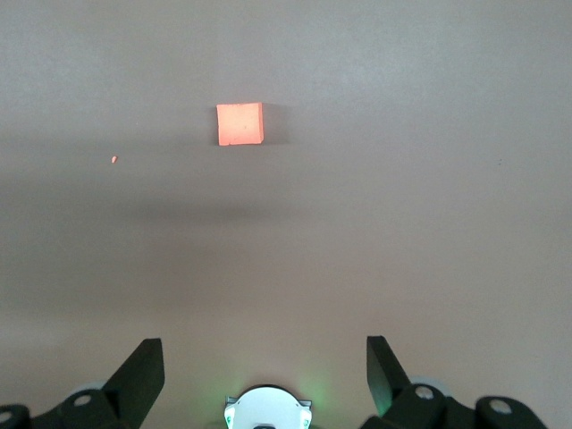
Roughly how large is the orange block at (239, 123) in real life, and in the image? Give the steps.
True size ~ 6.7 cm
Edges: (218, 125), (262, 122)
Size in pixels = sqrt((262 - 218)**2 + (125 - 122)**2) = 44 px
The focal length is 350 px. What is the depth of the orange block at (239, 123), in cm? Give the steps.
Depth = focal length * true size / size in pixels = 350 * 6.7 / 44 = 53.3 cm
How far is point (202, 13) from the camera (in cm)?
52.1
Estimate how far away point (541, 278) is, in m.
0.640
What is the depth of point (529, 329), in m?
0.676
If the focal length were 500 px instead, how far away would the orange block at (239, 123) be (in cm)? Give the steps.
Depth = focal length * true size / size in pixels = 500 * 6.7 / 44 = 76.1 cm
